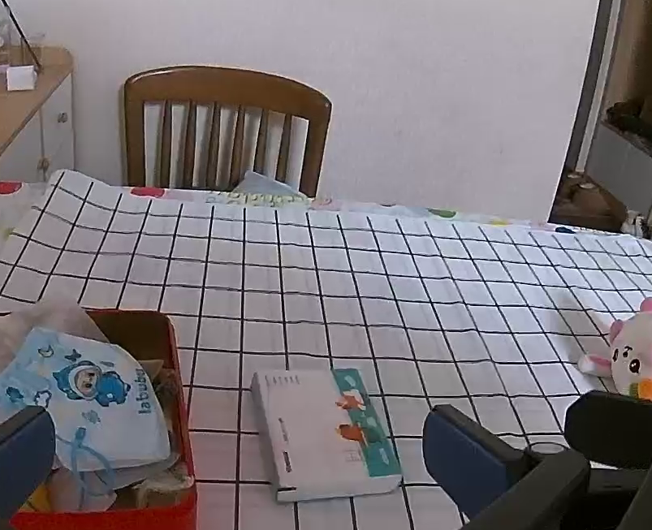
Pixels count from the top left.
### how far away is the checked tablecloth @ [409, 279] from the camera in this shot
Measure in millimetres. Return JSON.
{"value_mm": 658}

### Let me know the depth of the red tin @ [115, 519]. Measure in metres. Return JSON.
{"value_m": 0.290}

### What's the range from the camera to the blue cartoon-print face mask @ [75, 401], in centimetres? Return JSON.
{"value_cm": 33.2}

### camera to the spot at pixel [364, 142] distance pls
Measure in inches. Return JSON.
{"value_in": 58.4}

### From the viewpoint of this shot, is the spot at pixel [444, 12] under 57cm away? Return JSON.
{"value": false}

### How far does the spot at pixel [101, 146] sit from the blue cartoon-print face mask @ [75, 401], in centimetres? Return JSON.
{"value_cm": 116.3}

